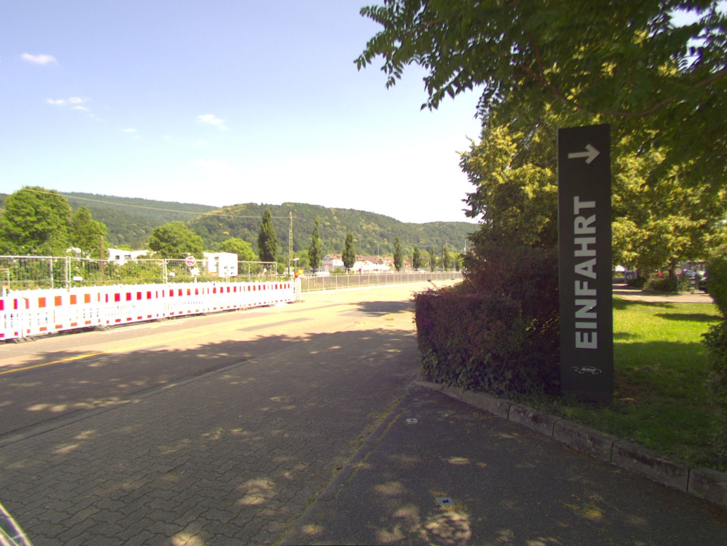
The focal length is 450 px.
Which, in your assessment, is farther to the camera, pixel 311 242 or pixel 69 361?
pixel 311 242

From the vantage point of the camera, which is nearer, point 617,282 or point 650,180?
point 650,180

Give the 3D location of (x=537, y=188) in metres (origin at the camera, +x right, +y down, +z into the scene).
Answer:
(5.56, -2.62, 14.85)

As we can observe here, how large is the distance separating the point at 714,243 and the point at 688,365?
11236mm

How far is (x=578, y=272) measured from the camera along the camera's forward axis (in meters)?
4.92

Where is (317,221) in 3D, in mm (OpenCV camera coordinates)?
(-4110, -4424, 40086)

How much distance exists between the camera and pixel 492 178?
15.3 metres

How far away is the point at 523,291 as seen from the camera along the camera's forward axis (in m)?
5.33

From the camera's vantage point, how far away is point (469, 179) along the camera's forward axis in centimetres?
1778

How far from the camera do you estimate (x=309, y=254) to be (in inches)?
1568

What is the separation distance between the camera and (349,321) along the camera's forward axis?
48.1ft

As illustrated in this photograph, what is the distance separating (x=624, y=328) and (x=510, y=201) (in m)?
14.0

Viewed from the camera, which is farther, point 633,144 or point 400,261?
point 400,261

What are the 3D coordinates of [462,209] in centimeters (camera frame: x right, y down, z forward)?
(378, -238, 1762)

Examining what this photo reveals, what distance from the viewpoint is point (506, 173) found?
1574 cm

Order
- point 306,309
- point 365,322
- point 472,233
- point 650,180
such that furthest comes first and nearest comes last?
1. point 306,309
2. point 472,233
3. point 365,322
4. point 650,180

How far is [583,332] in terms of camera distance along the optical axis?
16.1 ft

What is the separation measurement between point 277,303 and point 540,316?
16936 mm

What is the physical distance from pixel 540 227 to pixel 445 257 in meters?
64.0

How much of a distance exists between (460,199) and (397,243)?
4139 centimetres

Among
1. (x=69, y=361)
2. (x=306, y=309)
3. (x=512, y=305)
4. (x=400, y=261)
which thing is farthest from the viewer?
(x=400, y=261)

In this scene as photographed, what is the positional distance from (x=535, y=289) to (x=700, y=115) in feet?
7.02

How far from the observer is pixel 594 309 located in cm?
488
